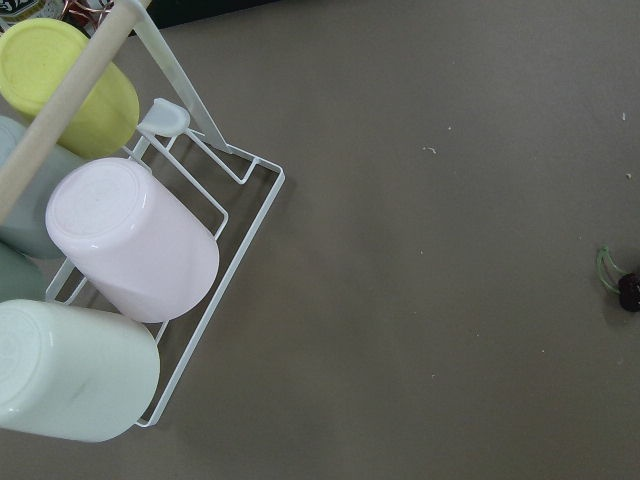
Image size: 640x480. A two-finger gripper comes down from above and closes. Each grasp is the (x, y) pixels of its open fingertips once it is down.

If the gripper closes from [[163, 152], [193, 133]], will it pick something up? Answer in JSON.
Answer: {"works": false, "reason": "too_narrow"}

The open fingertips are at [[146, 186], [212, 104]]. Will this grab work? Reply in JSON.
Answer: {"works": true}

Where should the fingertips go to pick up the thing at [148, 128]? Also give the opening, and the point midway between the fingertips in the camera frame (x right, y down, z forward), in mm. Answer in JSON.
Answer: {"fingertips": [[154, 167], [198, 117]], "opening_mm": 39, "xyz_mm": [-84, -58, 271]}

